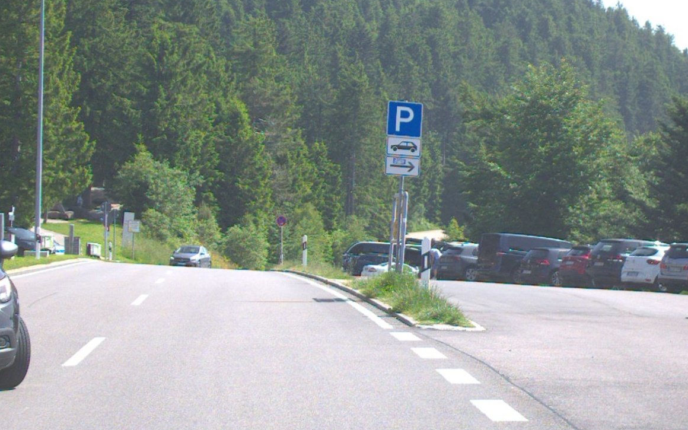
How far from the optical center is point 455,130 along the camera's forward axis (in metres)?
34.2

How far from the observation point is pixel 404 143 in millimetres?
34142

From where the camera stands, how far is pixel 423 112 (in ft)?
113

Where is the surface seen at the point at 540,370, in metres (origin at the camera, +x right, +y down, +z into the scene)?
(1.81, 1.43, 18.78)

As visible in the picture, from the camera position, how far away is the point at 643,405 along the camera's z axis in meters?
15.6

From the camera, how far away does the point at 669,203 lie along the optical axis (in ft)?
256

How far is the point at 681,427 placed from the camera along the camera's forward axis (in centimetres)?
1419

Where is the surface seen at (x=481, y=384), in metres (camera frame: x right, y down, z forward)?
(1.16, 1.42, 17.17)

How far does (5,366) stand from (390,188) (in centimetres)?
1888

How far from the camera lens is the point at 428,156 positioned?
3456cm

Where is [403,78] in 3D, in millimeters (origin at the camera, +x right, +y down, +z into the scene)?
(998, -2302, 34534)

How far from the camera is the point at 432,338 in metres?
23.2

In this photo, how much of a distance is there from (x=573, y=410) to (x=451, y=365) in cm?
434

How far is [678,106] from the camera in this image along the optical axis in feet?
257
